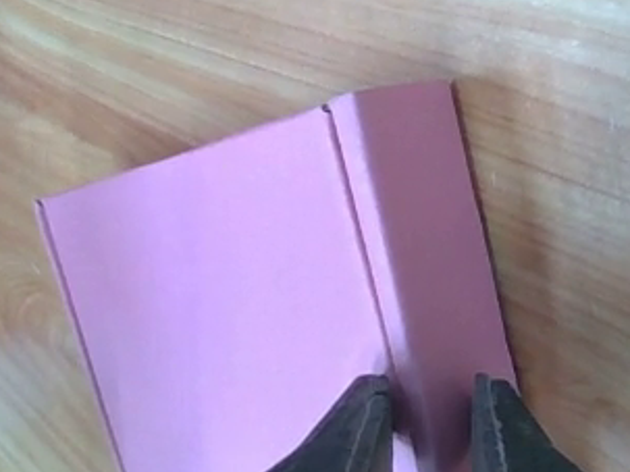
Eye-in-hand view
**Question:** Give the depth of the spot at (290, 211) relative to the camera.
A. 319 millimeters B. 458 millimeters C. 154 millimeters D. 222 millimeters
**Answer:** C

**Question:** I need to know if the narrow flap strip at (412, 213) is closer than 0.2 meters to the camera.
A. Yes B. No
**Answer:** A

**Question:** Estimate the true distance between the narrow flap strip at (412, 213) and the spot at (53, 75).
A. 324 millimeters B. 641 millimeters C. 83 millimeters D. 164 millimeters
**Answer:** D

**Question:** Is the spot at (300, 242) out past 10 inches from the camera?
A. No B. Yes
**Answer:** A

